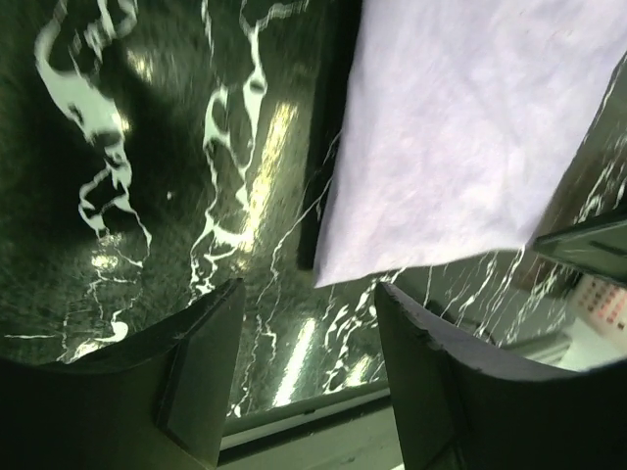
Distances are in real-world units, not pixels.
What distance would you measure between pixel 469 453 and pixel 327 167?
154 millimetres

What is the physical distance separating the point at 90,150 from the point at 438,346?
0.130 meters

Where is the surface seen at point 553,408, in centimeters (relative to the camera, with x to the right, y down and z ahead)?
(2.9, 2.0, 4.5)

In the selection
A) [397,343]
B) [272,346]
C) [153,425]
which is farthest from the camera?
[272,346]

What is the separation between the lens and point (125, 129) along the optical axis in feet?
0.450

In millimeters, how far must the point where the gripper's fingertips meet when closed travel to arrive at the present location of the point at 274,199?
58

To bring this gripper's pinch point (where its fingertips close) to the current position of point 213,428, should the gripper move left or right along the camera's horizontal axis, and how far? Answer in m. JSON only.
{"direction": "left", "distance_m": 0.027}

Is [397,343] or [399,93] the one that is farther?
[399,93]

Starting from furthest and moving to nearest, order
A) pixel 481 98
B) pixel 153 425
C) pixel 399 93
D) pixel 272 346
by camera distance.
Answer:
pixel 272 346, pixel 481 98, pixel 399 93, pixel 153 425

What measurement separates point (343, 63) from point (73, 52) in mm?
108

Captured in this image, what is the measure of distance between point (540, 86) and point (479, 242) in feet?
0.373

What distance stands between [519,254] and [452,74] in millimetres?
266

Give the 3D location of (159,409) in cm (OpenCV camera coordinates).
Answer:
(-2.9, 3.1, 7.0)

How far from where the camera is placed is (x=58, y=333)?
15.7cm

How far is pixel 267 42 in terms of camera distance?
5.98 inches

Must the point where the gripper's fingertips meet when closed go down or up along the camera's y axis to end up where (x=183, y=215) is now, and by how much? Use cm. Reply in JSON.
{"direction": "up", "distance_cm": 2.9}

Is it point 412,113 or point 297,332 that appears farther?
point 297,332

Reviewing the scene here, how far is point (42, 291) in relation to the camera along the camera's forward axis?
0.478ft

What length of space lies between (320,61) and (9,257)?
0.144 m

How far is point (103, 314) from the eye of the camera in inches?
6.47

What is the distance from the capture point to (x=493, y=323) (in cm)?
44.5

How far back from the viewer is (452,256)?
10.98 inches

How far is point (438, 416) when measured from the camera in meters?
0.076

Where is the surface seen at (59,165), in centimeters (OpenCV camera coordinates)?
(-8.8, -2.5, 13.0)

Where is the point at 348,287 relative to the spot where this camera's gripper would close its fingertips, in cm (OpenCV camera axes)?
(2.4, 1.3, 10.5)

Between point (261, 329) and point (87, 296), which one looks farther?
point (261, 329)

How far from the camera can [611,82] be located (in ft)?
1.112
